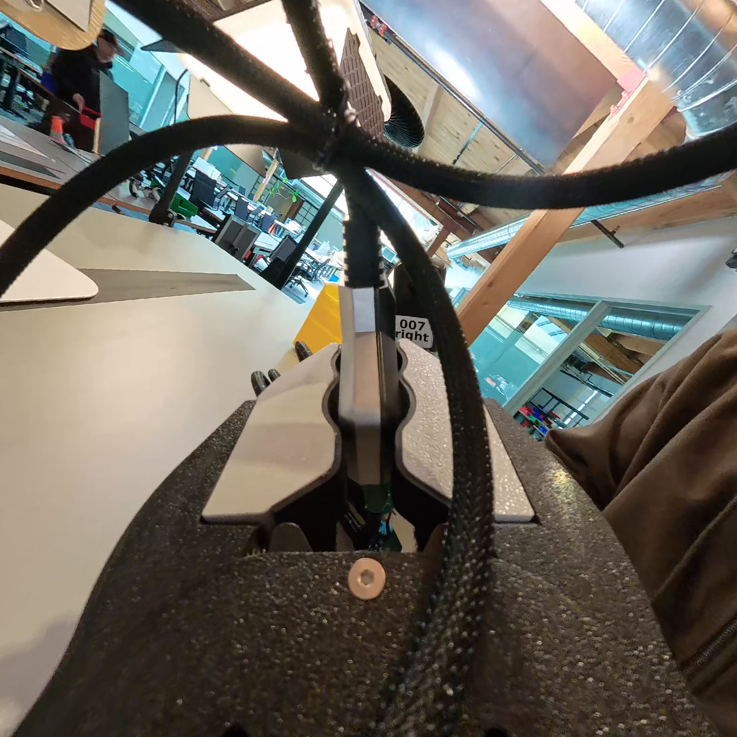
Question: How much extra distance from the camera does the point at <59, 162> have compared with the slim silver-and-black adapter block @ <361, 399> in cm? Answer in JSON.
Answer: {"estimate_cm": 160.4}

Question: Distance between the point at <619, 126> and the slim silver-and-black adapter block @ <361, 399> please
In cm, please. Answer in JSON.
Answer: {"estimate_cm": 230.8}

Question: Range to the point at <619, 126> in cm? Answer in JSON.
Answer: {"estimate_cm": 156.5}

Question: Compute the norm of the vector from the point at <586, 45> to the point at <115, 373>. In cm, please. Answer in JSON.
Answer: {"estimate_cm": 257.3}

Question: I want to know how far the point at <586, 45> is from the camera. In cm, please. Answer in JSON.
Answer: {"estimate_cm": 162.2}

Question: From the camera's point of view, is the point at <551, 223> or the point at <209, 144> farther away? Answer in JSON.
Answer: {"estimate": "point at <551, 223>"}

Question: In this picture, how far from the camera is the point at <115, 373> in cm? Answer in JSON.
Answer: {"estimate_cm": 20.6}

